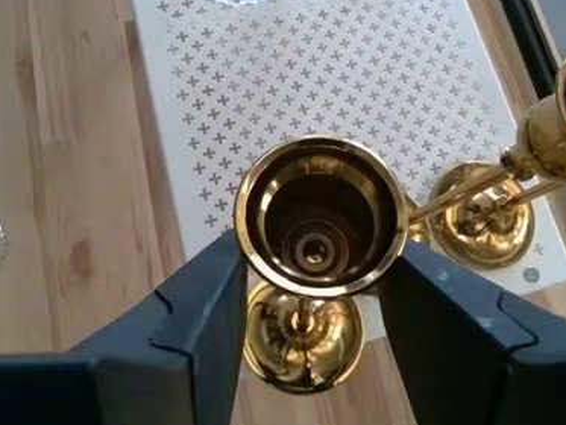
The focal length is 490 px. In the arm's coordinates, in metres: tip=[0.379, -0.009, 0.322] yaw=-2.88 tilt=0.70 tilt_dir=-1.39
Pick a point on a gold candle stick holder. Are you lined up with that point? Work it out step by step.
Gold candle stick holder: at (327, 216)
Where the gripper would land if lowered straight down: (315, 249)
Error right in the image ≈ 0.002 m
Error up in the image ≈ 0.008 m
Image right, in the arm's axes = (cos(yaw), sin(yaw)) = (cos(-2.88), sin(-2.88)) = (-0.966, -0.259)
Image up, in the arm's axes = (-sin(yaw), cos(yaw)) = (0.259, -0.966)
Move = error right × image right + error up × image up = 0.002 × (-0.966, -0.259) + 0.008 × (0.259, -0.966) = (0.000, -0.008) m
Target = tip + move = (0.379, -0.009) + (0.000, -0.008) = (0.379, -0.017) m
Length of the move = √(0.000² + (-0.008)²) = 0.008 m
Lined up (within 0.02 m)? 0.008 < 0.02, so yes
